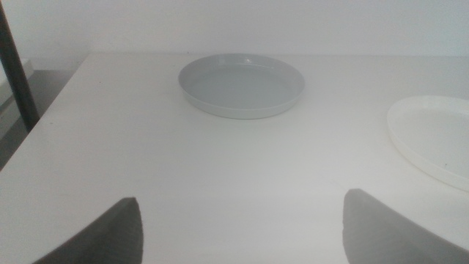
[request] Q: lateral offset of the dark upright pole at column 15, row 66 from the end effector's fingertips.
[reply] 25.5 cm to the left.
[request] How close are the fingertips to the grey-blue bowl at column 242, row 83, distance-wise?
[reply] 42.3 cm.
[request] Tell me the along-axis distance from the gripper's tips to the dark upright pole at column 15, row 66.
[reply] 28.4 cm.
